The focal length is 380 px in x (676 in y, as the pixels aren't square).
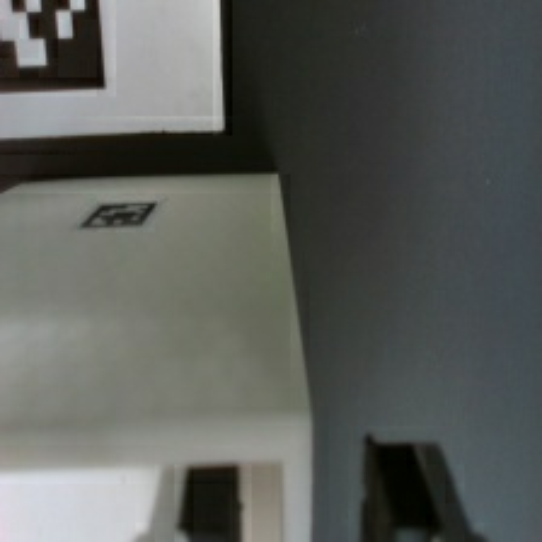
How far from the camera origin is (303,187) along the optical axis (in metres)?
0.177

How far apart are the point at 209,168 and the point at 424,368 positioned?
4.73 inches

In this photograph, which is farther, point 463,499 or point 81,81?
point 463,499

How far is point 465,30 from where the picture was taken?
0.168 metres

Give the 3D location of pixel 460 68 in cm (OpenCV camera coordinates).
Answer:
(8.3, -4.9, 17.0)

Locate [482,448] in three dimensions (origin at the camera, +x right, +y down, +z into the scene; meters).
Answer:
(0.109, 0.054, 0.202)

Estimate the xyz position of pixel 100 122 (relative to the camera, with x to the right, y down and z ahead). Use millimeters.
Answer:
(-77, -36, 169)

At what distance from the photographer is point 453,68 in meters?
0.170

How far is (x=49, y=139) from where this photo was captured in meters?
0.170

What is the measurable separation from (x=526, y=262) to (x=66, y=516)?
0.790 feet

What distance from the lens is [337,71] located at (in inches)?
6.66

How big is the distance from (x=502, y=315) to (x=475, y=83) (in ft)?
0.218

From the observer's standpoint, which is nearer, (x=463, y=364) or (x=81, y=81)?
(x=81, y=81)

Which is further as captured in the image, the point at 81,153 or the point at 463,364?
the point at 463,364

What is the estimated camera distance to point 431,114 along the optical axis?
0.173 metres

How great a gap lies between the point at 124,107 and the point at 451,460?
189mm

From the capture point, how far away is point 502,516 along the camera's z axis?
0.685ft

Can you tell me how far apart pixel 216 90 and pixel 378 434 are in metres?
0.126

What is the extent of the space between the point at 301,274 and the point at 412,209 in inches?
2.16

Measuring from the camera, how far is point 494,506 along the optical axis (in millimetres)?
208

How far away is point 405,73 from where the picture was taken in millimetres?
170
